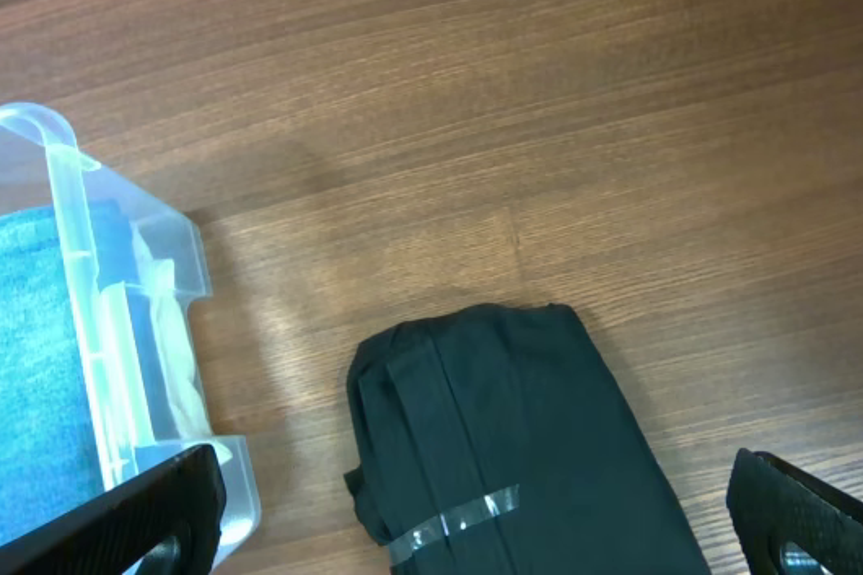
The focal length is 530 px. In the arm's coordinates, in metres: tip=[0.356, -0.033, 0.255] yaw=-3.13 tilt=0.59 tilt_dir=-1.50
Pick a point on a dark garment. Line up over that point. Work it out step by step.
Dark garment: at (490, 411)
Spot straight below the gripper: (503, 398)
Offset right in the picture ≈ -0.008 m
Offset up in the picture ≈ -0.008 m
Picture right, in the arm's axes = (cos(yaw), sin(yaw)) = (cos(-3.13), sin(-3.13)) = (-1.000, -0.012)
Picture up, in the arm's axes = (-sin(yaw), cos(yaw)) = (0.012, -1.000)
Move = offset right · picture right + offset up · picture up = -0.008 · (-1.000, -0.012) + (-0.008) · (0.012, -1.000) = (0.008, 0.008) m
Goal = tip + move = (0.356, -0.033) + (0.008, 0.008) = (0.364, -0.025) m
Distance to move = √(0.008² + 0.008²) = 0.011 m
Already lined up (within 0.02 m)? 0.011 < 0.02, so yes
